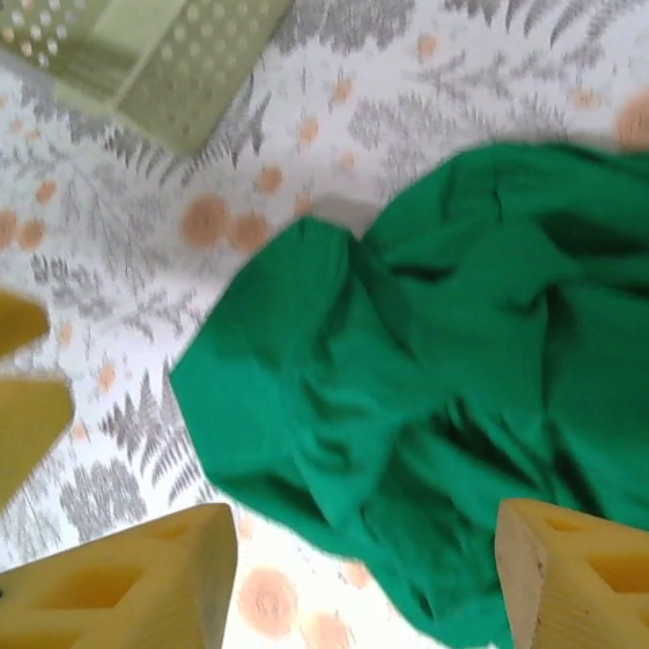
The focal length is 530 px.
**Question:** to point at the basket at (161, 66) how must the gripper move in left right and up down
Answer in cm.
**Answer:** 12.3 centimetres to the left and 7.9 centimetres up

